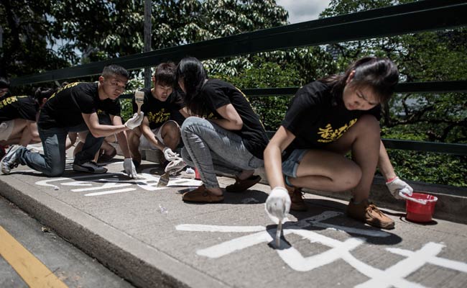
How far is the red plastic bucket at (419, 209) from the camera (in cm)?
228.7
